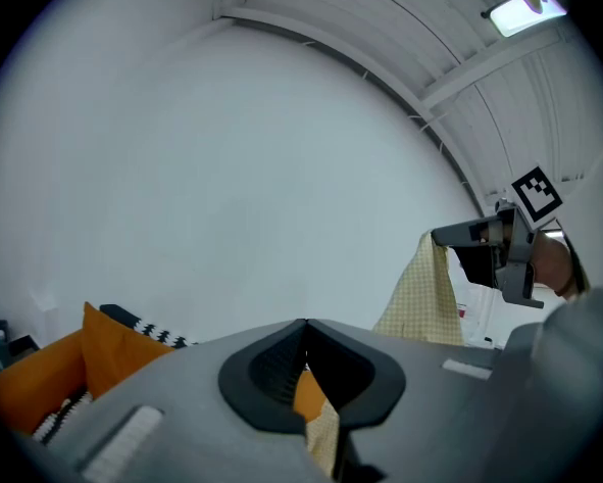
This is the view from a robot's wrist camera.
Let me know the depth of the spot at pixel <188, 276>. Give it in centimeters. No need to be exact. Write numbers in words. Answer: Forty-nine centimetres.
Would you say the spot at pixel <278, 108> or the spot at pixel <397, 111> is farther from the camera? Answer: The spot at pixel <397, 111>.
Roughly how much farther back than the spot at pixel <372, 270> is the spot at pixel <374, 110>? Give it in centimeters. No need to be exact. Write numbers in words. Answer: Thirteen centimetres.
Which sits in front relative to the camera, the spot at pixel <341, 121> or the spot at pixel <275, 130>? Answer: The spot at pixel <275, 130>.
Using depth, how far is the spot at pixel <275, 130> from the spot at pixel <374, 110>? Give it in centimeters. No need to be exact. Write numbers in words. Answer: Eighty-six centimetres.
